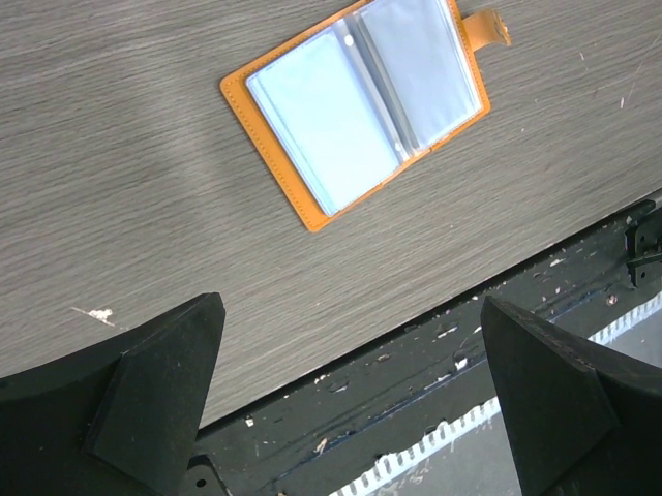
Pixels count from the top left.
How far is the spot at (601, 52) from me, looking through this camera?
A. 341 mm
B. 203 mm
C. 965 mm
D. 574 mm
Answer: A
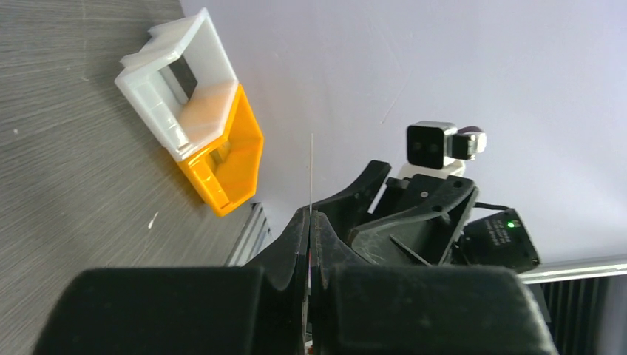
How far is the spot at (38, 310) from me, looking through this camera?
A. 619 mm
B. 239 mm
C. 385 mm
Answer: B
